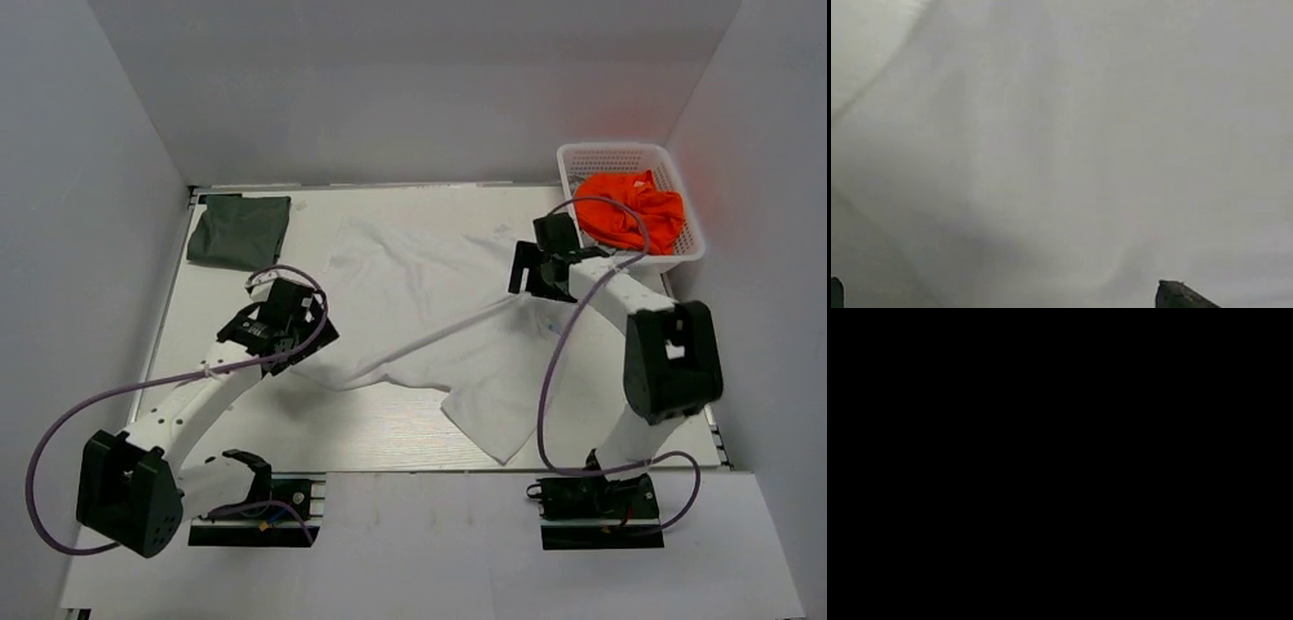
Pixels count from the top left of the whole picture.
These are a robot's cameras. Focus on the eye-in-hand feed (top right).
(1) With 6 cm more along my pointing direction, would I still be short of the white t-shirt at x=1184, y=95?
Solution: Yep.
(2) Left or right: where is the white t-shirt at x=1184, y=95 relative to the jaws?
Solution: right
